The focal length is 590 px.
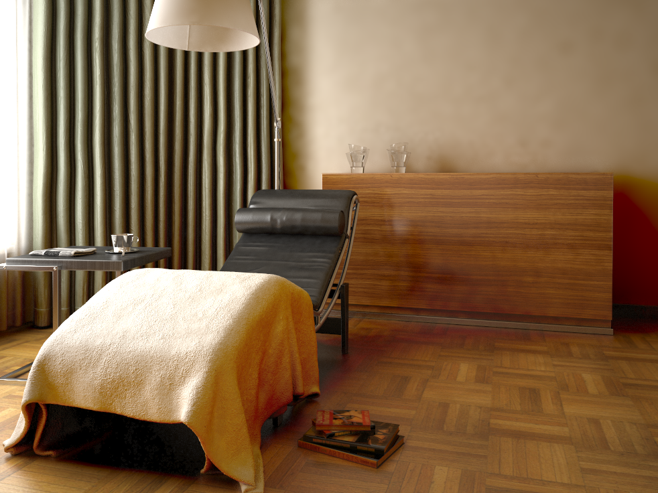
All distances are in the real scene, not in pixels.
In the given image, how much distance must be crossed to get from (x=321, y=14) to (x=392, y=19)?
51 cm

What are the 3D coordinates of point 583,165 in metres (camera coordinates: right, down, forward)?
(1.59, -0.51, 3.66)

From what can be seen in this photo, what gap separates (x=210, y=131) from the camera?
12.4ft

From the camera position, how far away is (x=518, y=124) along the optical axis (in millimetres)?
3739

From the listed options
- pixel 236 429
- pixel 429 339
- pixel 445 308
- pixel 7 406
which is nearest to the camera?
pixel 236 429

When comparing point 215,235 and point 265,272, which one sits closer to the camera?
point 265,272

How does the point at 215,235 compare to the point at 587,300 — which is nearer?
the point at 587,300

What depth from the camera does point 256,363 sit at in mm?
1880

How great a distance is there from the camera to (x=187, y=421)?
1589 millimetres

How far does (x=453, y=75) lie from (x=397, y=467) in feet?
9.04

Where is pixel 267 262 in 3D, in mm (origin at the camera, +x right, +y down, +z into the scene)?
(-301, 78, 2899)

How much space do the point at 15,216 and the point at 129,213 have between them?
61cm

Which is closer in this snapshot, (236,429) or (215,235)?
(236,429)

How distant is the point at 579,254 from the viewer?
10.9 ft

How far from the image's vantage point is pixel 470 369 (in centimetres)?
272

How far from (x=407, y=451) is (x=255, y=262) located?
130 centimetres

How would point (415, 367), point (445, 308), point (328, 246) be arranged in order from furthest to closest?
1. point (445, 308)
2. point (328, 246)
3. point (415, 367)

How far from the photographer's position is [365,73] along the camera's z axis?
3.98 m

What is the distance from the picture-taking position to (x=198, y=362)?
1678 millimetres

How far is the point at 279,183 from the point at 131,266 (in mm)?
1227

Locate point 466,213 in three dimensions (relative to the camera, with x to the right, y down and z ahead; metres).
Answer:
(0.80, -0.20, 3.46)

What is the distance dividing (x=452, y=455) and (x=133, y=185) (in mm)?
2485

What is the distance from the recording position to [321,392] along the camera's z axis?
2.42 meters
